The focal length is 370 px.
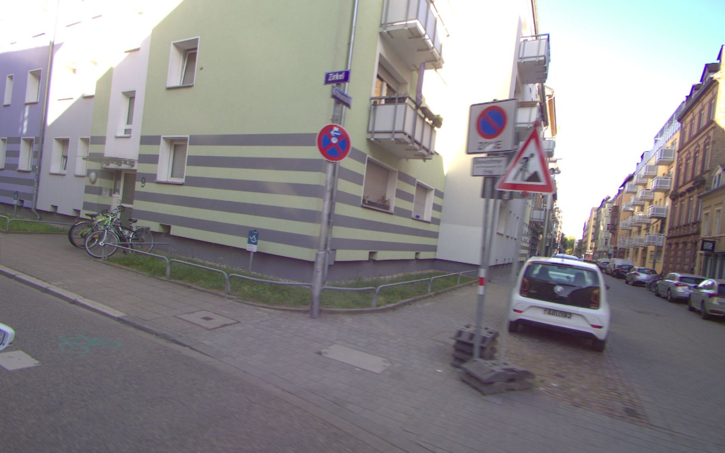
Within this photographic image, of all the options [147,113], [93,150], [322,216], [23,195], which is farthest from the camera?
[23,195]

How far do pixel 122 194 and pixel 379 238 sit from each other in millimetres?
9052

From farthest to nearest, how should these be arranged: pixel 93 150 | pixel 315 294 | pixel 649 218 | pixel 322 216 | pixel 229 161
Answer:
pixel 649 218 → pixel 93 150 → pixel 229 161 → pixel 322 216 → pixel 315 294

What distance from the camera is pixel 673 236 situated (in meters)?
33.8

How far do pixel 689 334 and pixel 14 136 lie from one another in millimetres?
25592

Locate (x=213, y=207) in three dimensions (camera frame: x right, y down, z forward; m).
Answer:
(-4.05, -0.77, 10.01)

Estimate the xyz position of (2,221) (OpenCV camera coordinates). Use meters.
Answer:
(-12.56, -0.50, 12.94)

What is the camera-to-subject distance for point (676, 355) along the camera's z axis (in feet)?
23.4

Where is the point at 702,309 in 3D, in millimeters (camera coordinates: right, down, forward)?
(12611, 2628, 13904)

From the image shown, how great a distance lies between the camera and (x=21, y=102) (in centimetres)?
1602

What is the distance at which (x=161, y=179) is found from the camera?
11.3 metres

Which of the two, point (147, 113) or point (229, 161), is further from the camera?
point (147, 113)

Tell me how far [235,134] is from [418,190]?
293 inches

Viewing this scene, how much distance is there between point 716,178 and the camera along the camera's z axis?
1032 inches

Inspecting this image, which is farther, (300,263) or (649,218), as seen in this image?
(649,218)

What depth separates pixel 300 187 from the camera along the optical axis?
865 cm

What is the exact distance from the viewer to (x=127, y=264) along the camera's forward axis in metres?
8.39

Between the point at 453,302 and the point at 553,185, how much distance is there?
20.1 ft

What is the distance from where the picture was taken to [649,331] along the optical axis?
9577mm

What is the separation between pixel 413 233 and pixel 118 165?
33.5 feet

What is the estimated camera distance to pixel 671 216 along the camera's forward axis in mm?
35826

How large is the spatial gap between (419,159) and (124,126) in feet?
32.8

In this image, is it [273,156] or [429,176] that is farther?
[429,176]
